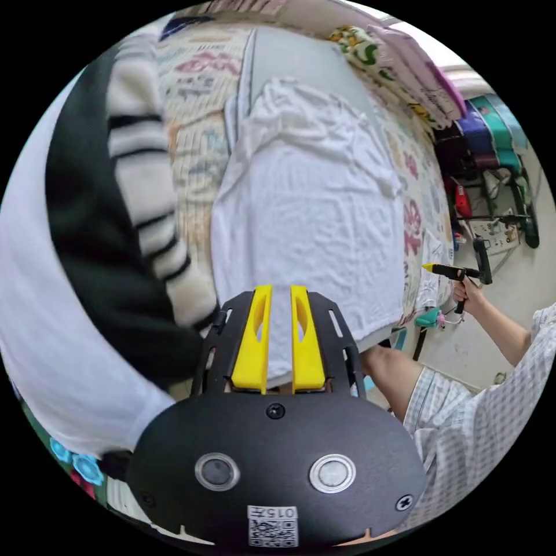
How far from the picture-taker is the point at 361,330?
0.373m

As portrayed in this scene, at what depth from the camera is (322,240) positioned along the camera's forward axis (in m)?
0.293

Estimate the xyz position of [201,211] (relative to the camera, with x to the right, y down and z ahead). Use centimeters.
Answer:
(-12.6, -11.7, 23.0)

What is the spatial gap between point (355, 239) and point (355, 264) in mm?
55

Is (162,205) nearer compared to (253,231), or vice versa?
(162,205)

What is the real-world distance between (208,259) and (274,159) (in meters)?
0.209

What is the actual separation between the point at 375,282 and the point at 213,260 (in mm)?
370

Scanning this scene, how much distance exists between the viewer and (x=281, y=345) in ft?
0.966

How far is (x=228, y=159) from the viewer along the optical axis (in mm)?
231

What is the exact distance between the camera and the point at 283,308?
0.285 meters

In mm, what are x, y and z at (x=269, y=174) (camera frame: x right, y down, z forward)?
(-16, -186, 239)

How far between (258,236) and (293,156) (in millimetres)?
172

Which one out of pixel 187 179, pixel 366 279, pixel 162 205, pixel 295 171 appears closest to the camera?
pixel 162 205

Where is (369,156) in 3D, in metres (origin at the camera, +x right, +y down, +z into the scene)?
(0.245, -0.343, 0.317)

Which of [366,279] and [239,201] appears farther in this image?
[366,279]

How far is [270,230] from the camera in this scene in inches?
10.02

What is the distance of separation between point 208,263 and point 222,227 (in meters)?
0.061

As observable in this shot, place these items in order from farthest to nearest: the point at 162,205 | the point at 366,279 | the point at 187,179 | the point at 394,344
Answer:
the point at 394,344 → the point at 366,279 → the point at 187,179 → the point at 162,205

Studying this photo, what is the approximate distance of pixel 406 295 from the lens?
48.8cm

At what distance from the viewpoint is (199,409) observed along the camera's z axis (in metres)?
0.043

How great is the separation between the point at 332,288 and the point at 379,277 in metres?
0.164

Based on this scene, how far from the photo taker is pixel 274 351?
0.292 metres

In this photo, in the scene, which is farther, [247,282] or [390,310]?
[390,310]
